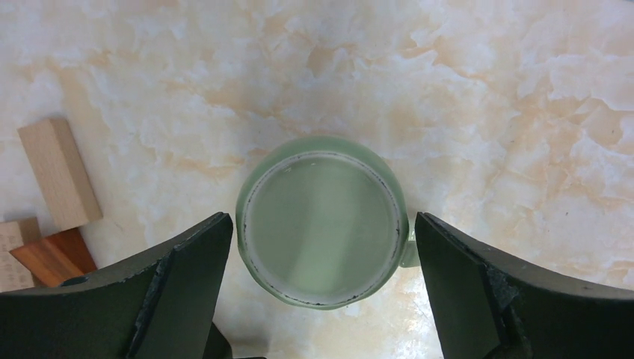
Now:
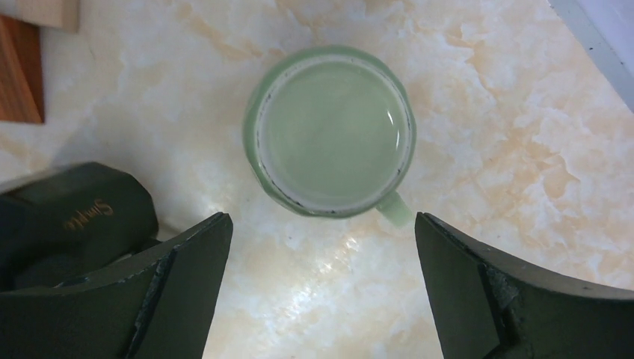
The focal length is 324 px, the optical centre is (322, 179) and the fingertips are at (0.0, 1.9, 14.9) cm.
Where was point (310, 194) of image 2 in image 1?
[325, 290]
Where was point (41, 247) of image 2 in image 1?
out of view
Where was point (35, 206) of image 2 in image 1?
out of view
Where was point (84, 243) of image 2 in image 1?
out of view
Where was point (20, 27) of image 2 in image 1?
[62, 236]
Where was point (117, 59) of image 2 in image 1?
[137, 222]
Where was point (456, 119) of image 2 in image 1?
[453, 121]
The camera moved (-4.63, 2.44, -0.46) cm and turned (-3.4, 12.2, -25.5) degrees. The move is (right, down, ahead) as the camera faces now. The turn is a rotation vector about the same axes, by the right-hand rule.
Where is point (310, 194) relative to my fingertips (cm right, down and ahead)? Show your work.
In image 1: (325, 290)
Lens distortion: small
Corrected for the turn = (325, 290) rotated by (3.4, -12.2, 25.5) degrees = (213, 248)
Shift in x = 213 − 310 = -97 px
Pixels from centre = 213 − 322 = -109 px
Depth = (focal length × move right − pixels from centre × move ahead) ÷ shift = (324 × (-4.63) − (-109) × (-0.46)) ÷ (-97) = (-1500.12 − 50.14) ÷ (-97) = -1550.26 ÷ (-97) = 16.0 cm
Right of the camera = (x − centre x) × depth ÷ focal length = (310 − 322) × 16.0 ÷ 324 = -0.6 cm
Down from the camera = (y − centre y) × depth ÷ focal length = (194 − 179) × 16.0 ÷ 324 = 0.7 cm
Offset = (right, down, depth) − fingertips = (-0.6, 0.7, 16.0) − (0.0, 1.9, 14.9) = (-0.6, -1.2, 1.1) cm
Between the fingers? no
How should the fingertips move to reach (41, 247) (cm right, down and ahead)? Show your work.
In image 1: out of view, so can't triangulate
Depth ≈ 13.4 cm
Right of the camera ≈ -11.8 cm
Down from the camera ≈ 2.8 cm
Offset = (right, down, depth) − fingertips = (-11.8, 2.8, 13.4) − (0.0, 1.9, 14.9) = (-11.8, 0.9, -1.5) cm
Between the fingers? no
